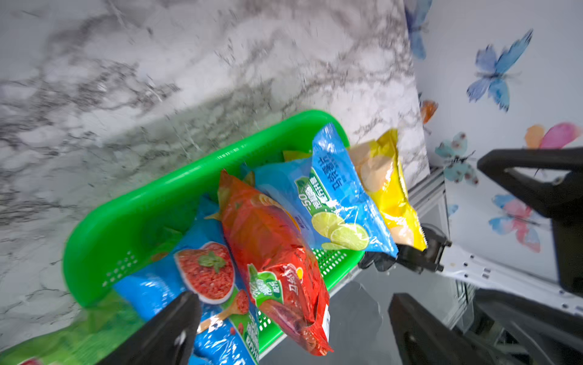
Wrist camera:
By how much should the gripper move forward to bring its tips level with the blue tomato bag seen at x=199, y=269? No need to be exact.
65 mm
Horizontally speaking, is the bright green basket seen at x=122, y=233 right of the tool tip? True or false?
false
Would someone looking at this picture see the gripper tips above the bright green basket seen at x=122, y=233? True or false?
false
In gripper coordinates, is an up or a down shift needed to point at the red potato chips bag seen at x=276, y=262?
down
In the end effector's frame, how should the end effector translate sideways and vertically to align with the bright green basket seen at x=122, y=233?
225 mm to the left and 85 mm down
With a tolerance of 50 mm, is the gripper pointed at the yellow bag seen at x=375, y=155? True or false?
false
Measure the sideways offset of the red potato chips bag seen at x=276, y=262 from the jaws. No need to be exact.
16 mm to the left
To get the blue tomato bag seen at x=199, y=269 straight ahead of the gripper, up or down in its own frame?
down
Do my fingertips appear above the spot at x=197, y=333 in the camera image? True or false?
true
